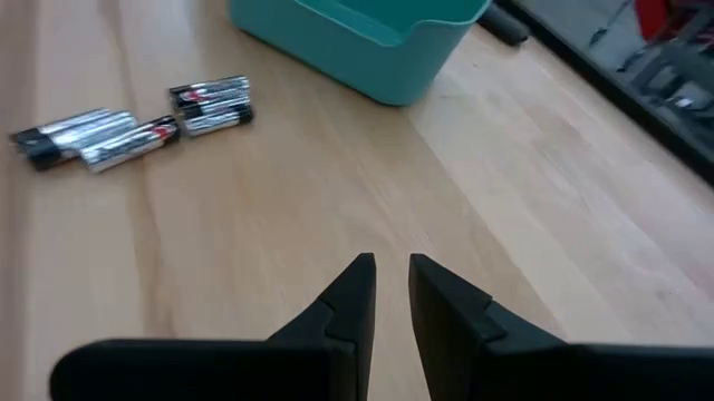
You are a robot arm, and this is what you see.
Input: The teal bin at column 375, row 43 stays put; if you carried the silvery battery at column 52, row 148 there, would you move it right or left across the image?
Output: right
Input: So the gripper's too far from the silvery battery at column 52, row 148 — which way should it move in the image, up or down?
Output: up
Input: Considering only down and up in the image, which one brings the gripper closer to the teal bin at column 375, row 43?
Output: up
